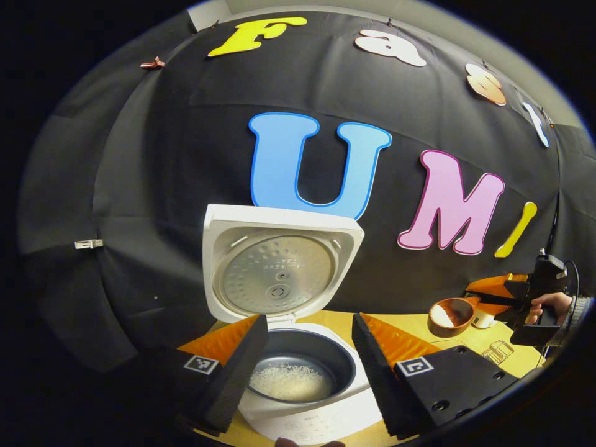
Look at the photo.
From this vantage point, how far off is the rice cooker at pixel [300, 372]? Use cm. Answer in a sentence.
The depth of the rice cooker at pixel [300, 372] is 30.5 cm.
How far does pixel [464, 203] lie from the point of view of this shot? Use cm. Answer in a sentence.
The z-distance from the camera to pixel [464, 203] is 41.5 cm.
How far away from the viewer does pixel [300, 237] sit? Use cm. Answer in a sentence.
The estimated depth of pixel [300, 237] from the camera is 27.2 cm.
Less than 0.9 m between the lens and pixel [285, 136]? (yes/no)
Yes
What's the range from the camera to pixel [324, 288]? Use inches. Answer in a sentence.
From the viewpoint of this photo, pixel [324, 288] is 13.9 in away.
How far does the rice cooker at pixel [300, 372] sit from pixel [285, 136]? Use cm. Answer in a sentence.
The 3D distance between pixel [285, 136] and the rice cooker at pixel [300, 372] comes to 59.0 cm.
